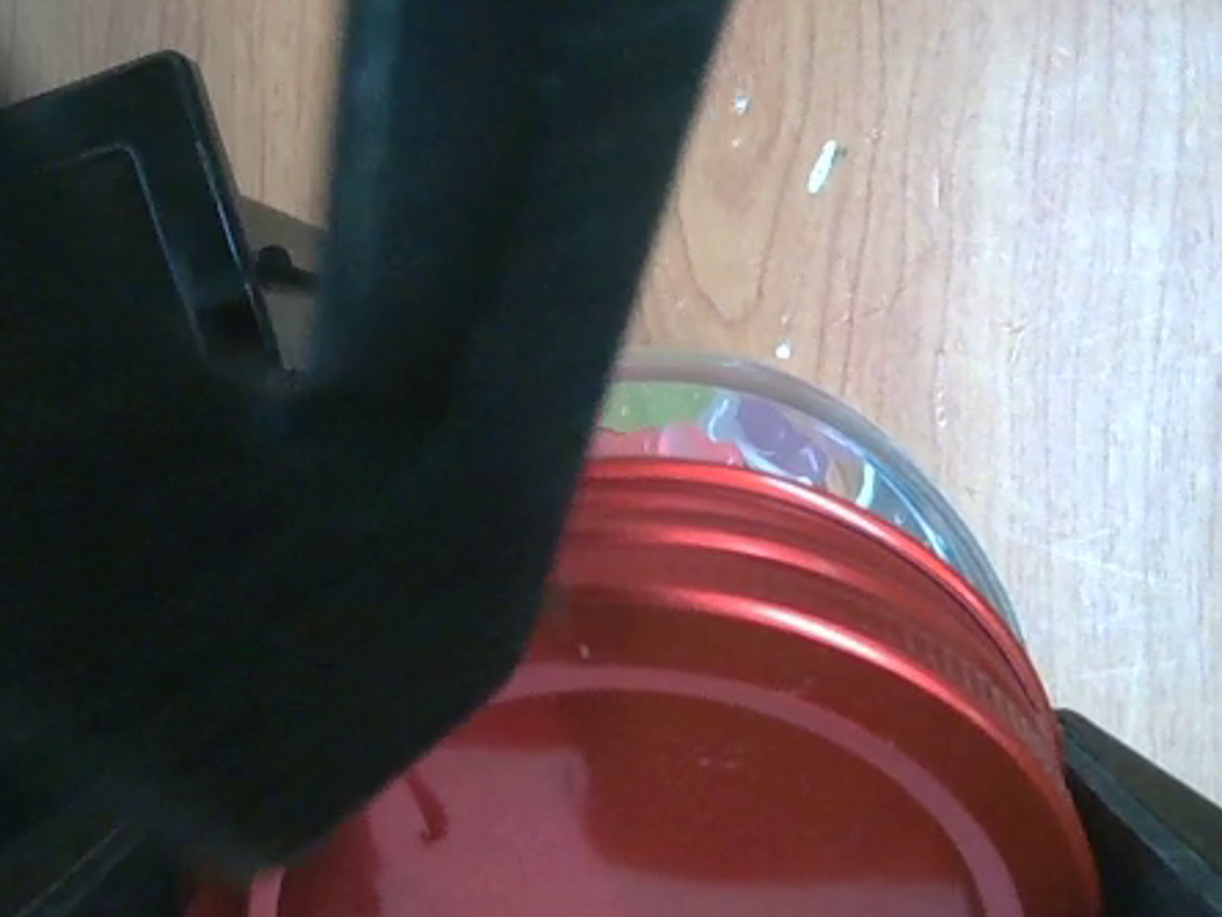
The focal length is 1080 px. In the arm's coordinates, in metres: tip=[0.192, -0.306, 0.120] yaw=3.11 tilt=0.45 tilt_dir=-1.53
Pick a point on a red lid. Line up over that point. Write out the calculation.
Red lid: pixel (703, 824)
Going straight down, the gripper lands at: (644, 776)
Error right in the image ~ 0.005 m
Error up in the image ~ 0.005 m (measured in the arm's xy plane; from this camera angle, the point appears below the landing spot)
Image right, in the arm's axes = (cos(yaw), sin(yaw)) = (cos(3.11), sin(3.11)) = (-1.000, 0.032)
Image up, in the arm's axes = (-sin(yaw), cos(yaw)) = (-0.032, -1.000)
Move = error right * image right + error up * image up = 0.005 * (-1.000, 0.032) + 0.005 * (-0.032, -1.000) = (-0.005, -0.005) m
Goal = tip + move = (0.192, -0.306) + (-0.005, -0.005) = (0.187, -0.311) m
Length of the move = sqrt((-0.005)**2 + (-0.005)**2) = 0.007 m
Lined up before moving (within 0.02 m)? 0.007 < 0.02, so yes
